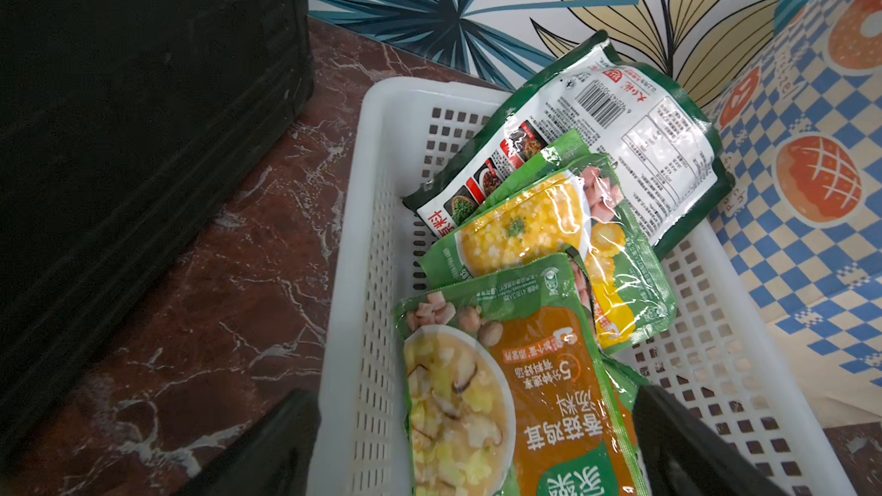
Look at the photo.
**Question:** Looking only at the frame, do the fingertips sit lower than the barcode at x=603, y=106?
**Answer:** Yes

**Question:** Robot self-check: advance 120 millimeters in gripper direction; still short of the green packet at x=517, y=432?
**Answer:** No

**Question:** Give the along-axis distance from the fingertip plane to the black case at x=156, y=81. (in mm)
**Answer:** 117 millimeters

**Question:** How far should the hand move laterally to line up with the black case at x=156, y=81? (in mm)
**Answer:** Left 162 millimeters

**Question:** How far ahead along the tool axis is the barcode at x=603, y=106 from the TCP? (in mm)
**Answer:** 194 millimeters

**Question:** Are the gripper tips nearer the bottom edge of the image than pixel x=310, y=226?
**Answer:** Yes

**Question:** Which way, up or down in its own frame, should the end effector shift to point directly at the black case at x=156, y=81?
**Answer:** Up

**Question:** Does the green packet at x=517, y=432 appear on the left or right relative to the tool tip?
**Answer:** Right

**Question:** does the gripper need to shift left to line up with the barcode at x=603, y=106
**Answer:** No

